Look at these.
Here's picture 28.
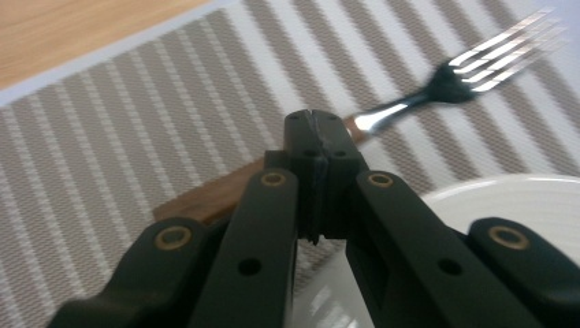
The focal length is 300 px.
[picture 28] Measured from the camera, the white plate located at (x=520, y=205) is 4.1 inches away.
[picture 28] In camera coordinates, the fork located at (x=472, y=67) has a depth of 6.0 inches.
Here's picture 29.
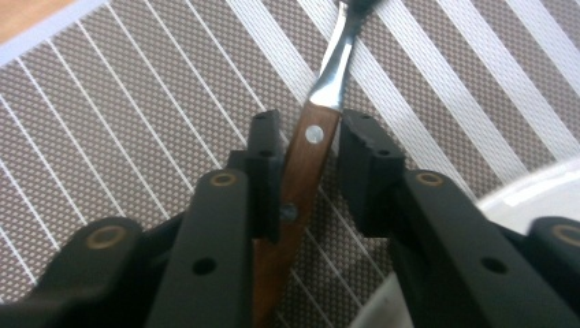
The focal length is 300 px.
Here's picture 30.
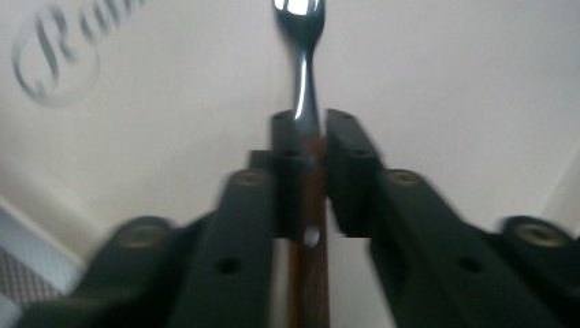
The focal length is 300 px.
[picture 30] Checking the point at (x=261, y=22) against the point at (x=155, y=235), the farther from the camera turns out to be the point at (x=261, y=22).
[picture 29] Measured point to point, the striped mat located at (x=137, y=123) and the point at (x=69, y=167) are 1.2 inches apart.
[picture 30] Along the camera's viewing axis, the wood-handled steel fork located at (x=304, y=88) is 4.8 inches out.
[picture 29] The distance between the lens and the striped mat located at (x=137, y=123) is 4.4 inches.
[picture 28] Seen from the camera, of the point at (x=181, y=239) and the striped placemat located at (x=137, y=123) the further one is the striped placemat located at (x=137, y=123).
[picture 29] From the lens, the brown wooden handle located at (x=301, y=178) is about 3.9 inches away.
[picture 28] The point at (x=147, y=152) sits 5.5 inches from the camera.
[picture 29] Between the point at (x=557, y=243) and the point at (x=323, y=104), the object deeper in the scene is the point at (x=323, y=104).
